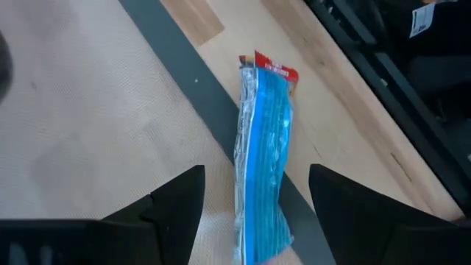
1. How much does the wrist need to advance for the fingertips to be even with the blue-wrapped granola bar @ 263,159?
0.021 meters
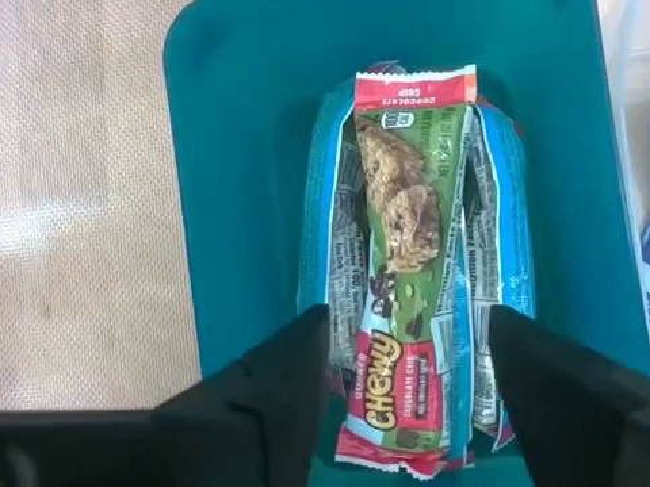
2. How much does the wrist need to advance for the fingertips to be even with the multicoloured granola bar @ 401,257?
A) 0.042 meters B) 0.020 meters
A
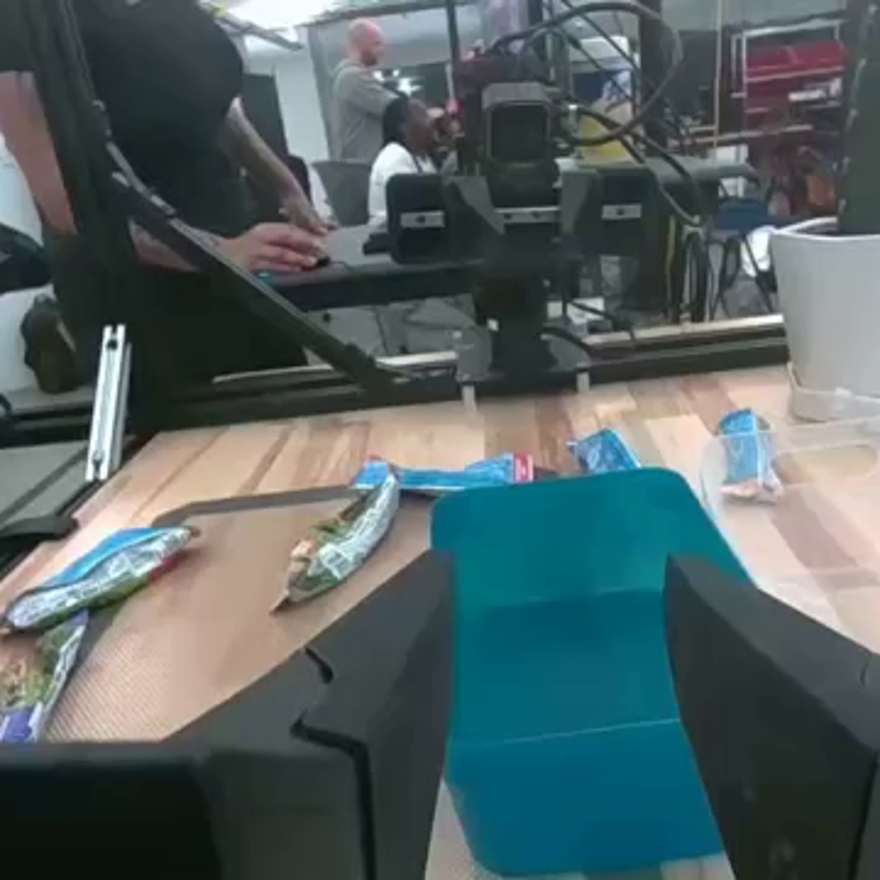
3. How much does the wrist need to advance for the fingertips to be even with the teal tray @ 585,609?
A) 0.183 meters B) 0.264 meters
B
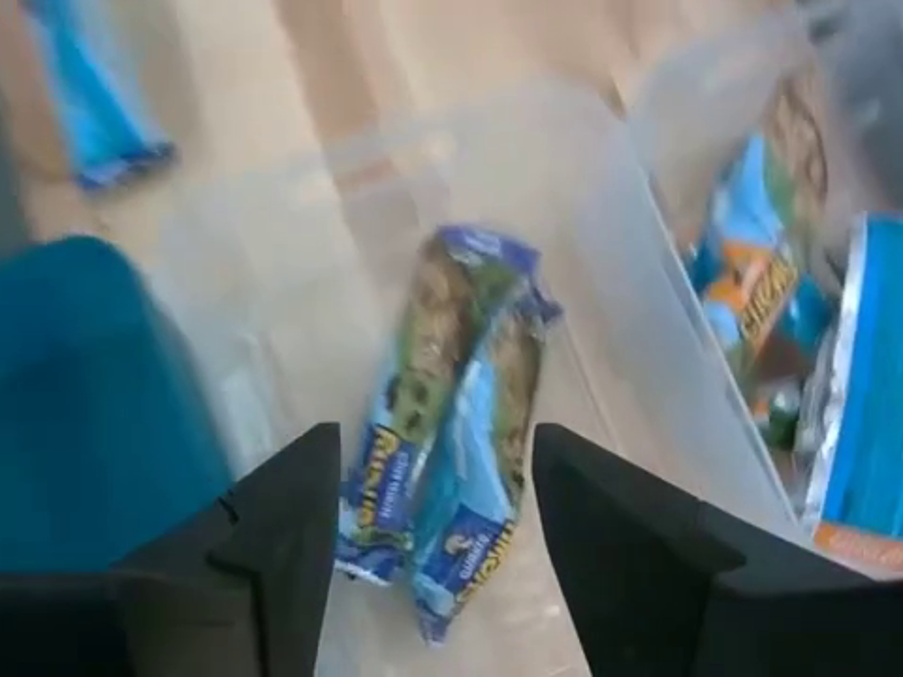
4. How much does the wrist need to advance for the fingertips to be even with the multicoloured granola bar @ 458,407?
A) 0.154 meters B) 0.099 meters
B
